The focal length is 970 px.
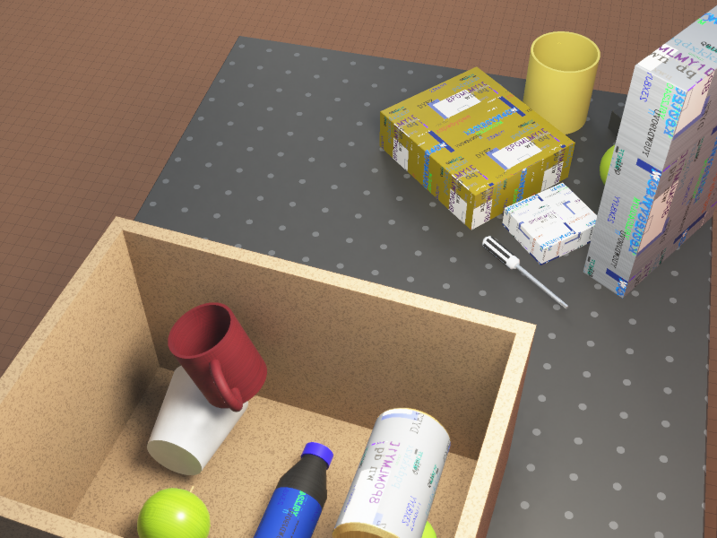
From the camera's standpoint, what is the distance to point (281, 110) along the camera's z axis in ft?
4.45

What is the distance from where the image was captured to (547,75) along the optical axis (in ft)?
4.12

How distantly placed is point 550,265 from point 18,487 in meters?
0.64

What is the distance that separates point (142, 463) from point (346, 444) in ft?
0.68

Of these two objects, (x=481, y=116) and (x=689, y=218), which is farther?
(x=481, y=116)

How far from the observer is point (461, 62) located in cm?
243.7

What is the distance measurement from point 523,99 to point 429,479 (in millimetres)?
706

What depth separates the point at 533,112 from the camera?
1256 millimetres

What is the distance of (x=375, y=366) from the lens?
92.4cm

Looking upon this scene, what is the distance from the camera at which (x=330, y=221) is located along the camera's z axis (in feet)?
3.98

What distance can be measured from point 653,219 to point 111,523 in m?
0.64

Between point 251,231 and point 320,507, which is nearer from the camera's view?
point 320,507

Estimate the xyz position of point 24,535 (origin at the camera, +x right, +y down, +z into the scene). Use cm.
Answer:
(-24.9, 19.9, 72.6)

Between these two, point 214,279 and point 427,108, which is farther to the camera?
point 427,108

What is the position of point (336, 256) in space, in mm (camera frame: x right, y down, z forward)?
(-26, -15, 1174)

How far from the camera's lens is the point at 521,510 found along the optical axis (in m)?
0.95

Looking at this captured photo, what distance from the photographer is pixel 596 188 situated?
4.097ft
